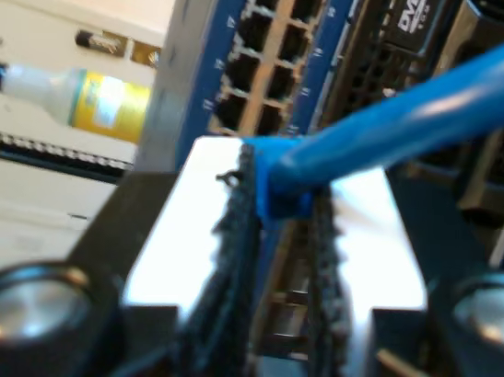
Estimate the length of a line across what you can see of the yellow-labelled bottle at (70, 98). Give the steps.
True size ≈ 6.6 cm
Edges: (64, 123), (78, 69)
Size in the image = sqrt((78 - 64)^2 + (123 - 69)^2) = 56 px
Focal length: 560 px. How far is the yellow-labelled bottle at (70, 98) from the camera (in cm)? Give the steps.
Depth = focal length * true size / size in the image = 560 * 6.6 / 56 = 66.0 cm
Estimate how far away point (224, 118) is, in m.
0.20
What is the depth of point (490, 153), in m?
0.20
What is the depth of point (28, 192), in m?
2.98
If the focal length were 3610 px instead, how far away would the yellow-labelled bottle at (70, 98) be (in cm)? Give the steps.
Depth = focal length * true size / size in the image = 3610 * 6.6 / 56 = 425.5 cm
